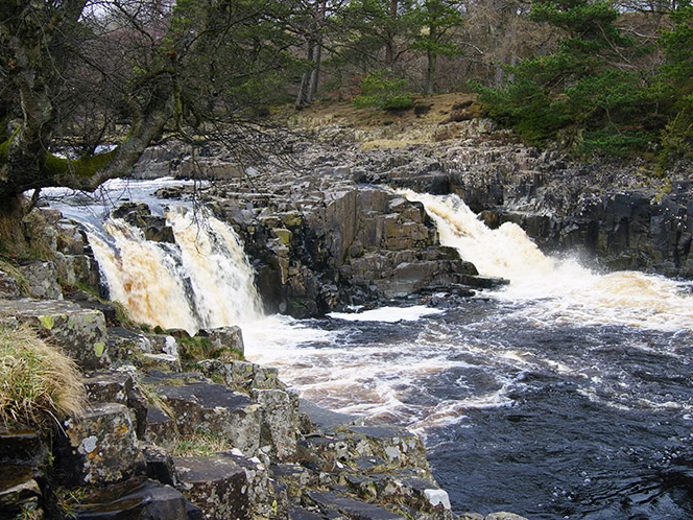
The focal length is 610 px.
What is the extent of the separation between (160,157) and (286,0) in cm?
2113

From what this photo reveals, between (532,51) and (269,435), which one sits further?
(532,51)

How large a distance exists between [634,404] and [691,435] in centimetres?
132

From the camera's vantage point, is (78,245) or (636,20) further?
(636,20)

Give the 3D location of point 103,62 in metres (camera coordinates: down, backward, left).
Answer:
(-3.08, -9.59, 3.78)

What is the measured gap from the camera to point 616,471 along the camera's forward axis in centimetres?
905

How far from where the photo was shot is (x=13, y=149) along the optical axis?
688 centimetres

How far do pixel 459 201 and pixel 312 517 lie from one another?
20147 mm

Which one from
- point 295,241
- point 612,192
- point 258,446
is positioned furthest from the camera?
point 612,192

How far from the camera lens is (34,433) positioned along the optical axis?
3.13 meters

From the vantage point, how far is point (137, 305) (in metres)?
14.4

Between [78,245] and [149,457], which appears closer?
[149,457]

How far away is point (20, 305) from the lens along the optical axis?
4.28m

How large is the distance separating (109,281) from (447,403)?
8.13m

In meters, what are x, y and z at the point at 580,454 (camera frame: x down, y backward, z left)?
(3.08, -9.54, -3.70)

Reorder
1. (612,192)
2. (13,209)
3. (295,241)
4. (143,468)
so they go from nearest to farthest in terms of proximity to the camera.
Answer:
(143,468), (13,209), (295,241), (612,192)

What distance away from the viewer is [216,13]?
7.53 metres

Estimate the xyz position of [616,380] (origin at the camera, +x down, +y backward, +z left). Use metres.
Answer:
(2.51, -12.56, -5.63)

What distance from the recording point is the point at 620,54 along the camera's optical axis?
24750 mm

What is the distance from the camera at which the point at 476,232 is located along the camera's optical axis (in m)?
22.7

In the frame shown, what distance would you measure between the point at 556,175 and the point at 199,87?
1909 centimetres

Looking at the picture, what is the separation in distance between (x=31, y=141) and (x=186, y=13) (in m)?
4.16

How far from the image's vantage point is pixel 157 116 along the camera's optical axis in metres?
7.50
